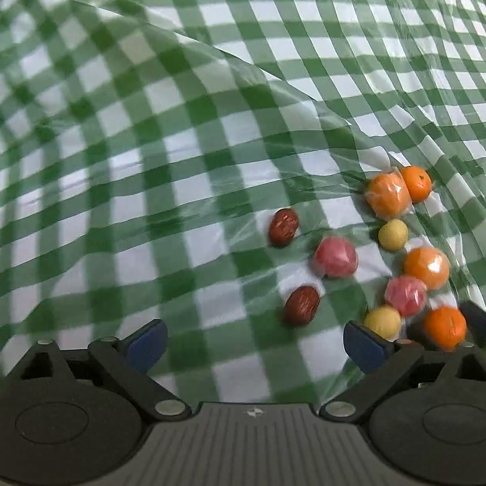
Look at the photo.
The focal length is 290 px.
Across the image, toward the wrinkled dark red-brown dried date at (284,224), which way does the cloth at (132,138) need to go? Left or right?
right
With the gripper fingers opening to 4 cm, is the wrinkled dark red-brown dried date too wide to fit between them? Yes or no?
no
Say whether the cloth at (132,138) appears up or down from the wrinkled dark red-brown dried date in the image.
up
